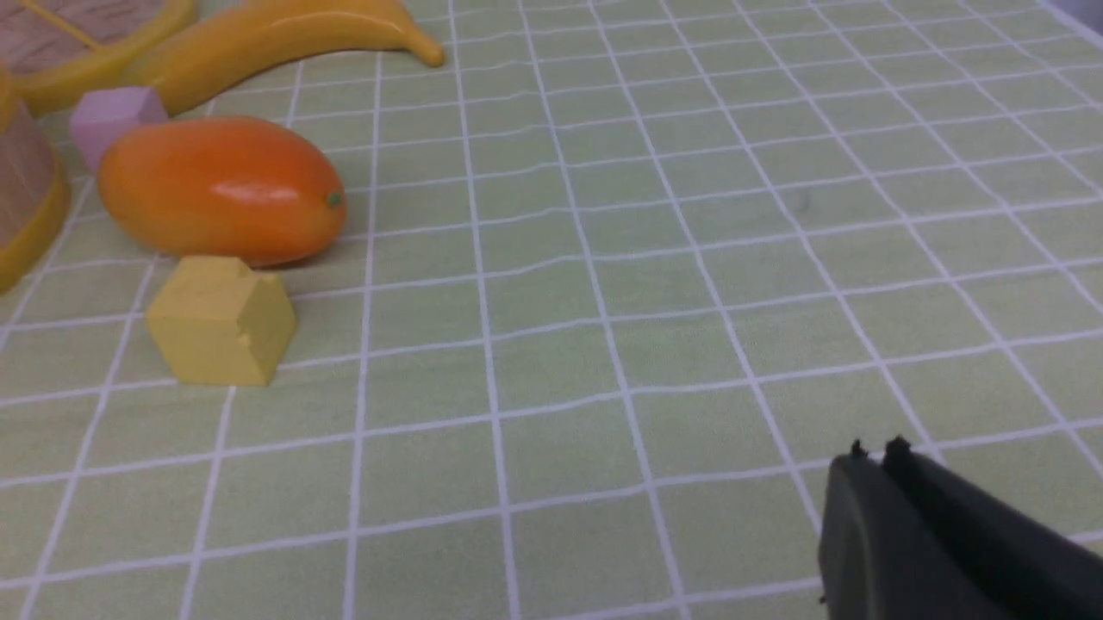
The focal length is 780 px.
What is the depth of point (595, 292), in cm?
32.6
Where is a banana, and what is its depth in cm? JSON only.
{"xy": [265, 33], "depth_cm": 47.1}
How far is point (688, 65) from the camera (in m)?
0.47
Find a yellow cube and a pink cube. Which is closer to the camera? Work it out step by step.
Yellow cube: at (220, 315), depth ≈ 27.5 cm
Pink cube: at (113, 110), depth ≈ 38.6 cm
Depths: 27.5 < 38.6
Closer: yellow cube
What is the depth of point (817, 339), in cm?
30.1
